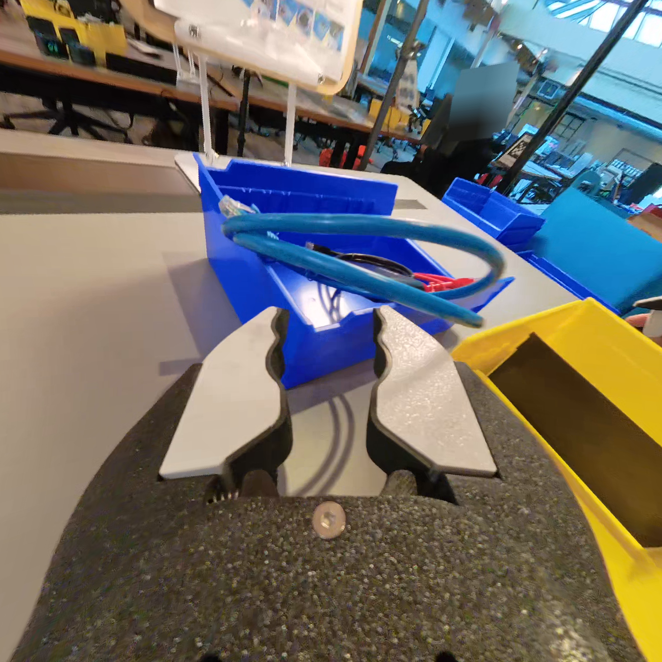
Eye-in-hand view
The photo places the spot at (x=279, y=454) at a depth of 7 cm.
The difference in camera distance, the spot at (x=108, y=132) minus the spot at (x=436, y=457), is 197 cm.
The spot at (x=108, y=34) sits 116 cm from the camera.
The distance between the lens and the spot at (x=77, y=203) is 30 cm.
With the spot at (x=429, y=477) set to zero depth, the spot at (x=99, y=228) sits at 23 cm.
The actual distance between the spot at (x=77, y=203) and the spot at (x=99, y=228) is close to 5 cm.
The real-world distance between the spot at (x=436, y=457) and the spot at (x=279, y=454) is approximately 4 cm.
